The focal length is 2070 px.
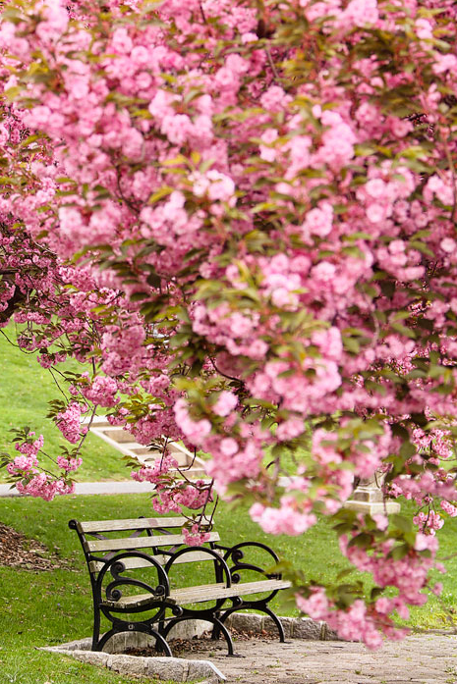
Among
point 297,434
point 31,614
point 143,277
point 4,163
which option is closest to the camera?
point 297,434

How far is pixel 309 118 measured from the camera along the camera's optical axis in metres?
7.49

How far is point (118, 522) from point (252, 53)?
9.28 m

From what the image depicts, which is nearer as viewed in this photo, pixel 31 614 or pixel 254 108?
pixel 254 108

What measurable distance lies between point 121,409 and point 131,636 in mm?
1798

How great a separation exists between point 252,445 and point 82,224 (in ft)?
4.61

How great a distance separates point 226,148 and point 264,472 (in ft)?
4.27

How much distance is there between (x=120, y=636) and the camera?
16.3 m

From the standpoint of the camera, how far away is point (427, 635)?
835 inches

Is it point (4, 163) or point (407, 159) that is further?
point (4, 163)

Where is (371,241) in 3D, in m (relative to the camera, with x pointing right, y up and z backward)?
(0.57, 0.40, -8.25)

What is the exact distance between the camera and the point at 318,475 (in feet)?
24.7

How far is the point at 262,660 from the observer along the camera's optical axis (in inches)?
660

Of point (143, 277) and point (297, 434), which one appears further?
point (143, 277)

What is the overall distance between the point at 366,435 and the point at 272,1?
1832mm

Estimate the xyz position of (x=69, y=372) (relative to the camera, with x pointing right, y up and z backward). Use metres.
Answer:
(-1.40, -0.27, -18.30)

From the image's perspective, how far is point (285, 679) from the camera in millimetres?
15308

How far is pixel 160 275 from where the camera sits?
9259mm

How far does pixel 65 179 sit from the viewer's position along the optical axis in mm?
9586

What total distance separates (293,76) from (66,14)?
3.56 ft

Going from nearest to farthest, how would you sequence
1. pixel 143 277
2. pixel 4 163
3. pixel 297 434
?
1. pixel 297 434
2. pixel 143 277
3. pixel 4 163

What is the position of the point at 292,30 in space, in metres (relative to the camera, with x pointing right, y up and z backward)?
(0.25, 1.20, -7.98)

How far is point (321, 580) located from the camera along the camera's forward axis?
24537 millimetres
